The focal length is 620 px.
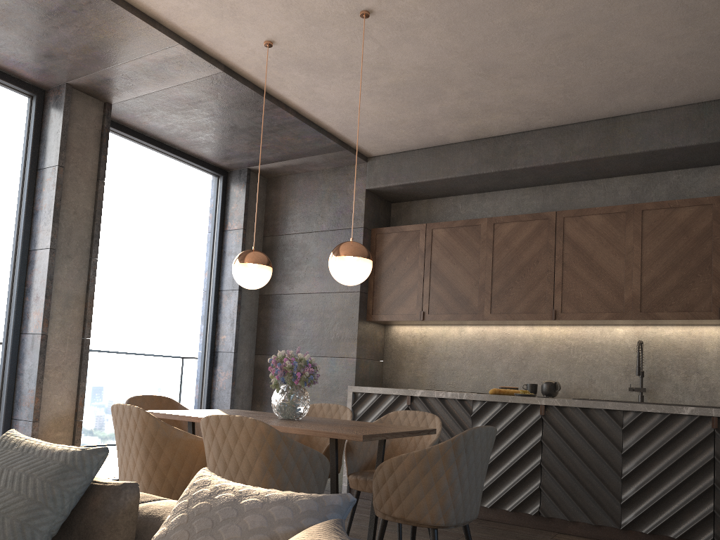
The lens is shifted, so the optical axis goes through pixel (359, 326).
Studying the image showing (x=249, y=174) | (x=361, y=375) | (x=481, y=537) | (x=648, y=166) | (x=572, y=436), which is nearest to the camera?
(x=481, y=537)

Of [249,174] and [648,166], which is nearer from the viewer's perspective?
[648,166]

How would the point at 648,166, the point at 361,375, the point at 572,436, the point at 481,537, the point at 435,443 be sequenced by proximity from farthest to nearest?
1. the point at 361,375
2. the point at 648,166
3. the point at 572,436
4. the point at 481,537
5. the point at 435,443

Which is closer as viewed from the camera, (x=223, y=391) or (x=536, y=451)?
(x=536, y=451)

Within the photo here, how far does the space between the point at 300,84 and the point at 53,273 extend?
2.19m

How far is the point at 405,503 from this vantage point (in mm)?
2733

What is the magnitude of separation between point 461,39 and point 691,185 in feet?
7.45

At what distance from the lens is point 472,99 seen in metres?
4.45

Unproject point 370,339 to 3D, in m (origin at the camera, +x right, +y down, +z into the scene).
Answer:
(0.10, 0.11, 5.78)

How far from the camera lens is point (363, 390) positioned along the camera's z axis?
5363 mm

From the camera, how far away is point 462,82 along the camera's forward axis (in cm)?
421

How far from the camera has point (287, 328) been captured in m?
6.02

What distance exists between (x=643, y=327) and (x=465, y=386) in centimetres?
154

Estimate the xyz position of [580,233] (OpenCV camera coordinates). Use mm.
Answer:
(1697, -723, 4781)

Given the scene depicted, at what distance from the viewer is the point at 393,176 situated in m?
5.56

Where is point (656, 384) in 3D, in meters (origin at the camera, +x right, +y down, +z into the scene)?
(2.25, 0.43, 4.71)

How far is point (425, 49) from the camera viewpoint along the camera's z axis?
151 inches

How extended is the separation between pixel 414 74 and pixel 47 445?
3.32m

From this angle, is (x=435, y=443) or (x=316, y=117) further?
(x=316, y=117)

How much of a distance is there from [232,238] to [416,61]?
9.09 feet

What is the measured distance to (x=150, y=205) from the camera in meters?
5.43

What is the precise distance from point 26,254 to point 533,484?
159 inches

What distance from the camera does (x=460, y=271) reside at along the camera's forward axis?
527 centimetres
